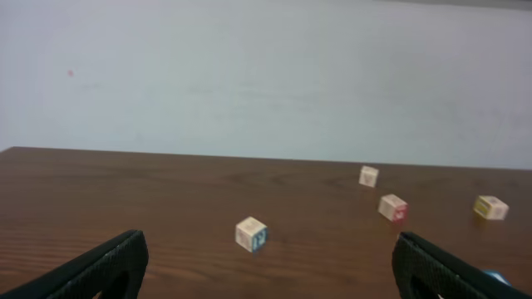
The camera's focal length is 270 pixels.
Question: From the camera's view, to catch the block seen at (252, 229) before it topples sideways into the cube seen at (392, 204), put the support on its right or left side?
Answer: right

Question: With sorted(objs, key=lambda o: -o.x), would the cube seen at (392, 204) appear before or after a detection at the image's centre column?
Answer: before

